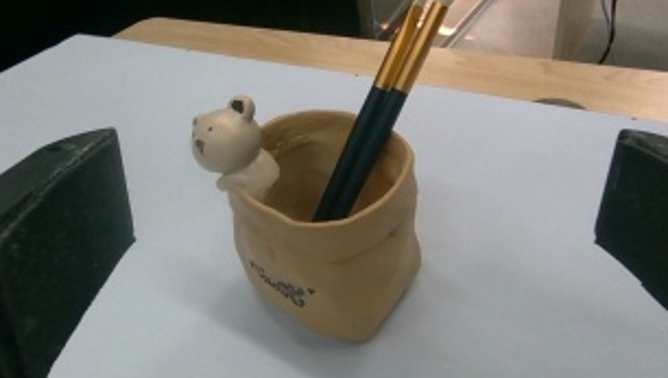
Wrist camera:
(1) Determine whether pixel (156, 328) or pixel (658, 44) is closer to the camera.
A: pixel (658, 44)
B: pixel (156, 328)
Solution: B
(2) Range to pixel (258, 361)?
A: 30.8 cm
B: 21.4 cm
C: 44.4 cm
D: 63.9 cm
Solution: B
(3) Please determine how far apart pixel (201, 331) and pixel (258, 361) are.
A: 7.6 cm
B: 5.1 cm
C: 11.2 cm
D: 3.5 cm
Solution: D
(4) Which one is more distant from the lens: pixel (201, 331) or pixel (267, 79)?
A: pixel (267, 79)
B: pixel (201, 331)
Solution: A
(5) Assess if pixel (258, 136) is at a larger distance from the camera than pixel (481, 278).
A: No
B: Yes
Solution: A
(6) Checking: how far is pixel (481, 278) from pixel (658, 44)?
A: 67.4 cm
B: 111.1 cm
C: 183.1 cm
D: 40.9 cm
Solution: C
